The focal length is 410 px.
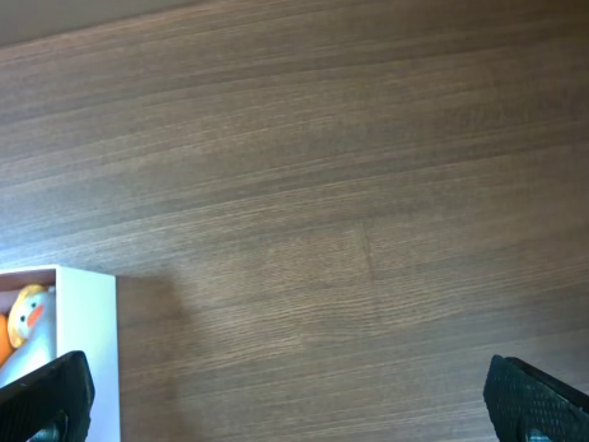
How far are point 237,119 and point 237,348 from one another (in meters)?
0.23

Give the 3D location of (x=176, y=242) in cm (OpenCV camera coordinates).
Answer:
(-11.4, 2.1, 40.0)

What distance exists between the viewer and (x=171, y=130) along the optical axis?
42.8cm

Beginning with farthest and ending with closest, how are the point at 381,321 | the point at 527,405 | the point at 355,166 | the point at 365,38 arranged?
the point at 365,38 → the point at 355,166 → the point at 381,321 → the point at 527,405

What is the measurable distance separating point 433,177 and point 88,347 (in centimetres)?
34.0

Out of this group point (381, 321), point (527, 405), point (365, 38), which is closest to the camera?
point (527, 405)

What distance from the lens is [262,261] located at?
15.44 inches

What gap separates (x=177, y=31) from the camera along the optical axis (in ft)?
1.50

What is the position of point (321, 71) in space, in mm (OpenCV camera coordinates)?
(29, -158, 437)

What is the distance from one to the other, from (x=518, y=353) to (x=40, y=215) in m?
0.47

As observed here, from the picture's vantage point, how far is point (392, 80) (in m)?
0.43

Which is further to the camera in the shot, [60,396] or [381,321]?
[381,321]

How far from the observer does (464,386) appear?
0.36 metres

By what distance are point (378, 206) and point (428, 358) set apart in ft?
0.48

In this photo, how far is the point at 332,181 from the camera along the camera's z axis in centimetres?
40.7

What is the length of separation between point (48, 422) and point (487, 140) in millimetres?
427

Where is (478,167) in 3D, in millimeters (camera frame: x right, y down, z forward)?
(182, -53, 404)

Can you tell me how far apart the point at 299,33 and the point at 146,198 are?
0.24m

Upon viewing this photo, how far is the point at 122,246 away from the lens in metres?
0.40

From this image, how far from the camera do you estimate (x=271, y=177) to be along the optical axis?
411 millimetres

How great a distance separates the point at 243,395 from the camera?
36.5 cm

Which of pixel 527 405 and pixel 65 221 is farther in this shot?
pixel 65 221

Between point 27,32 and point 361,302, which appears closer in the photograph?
point 361,302
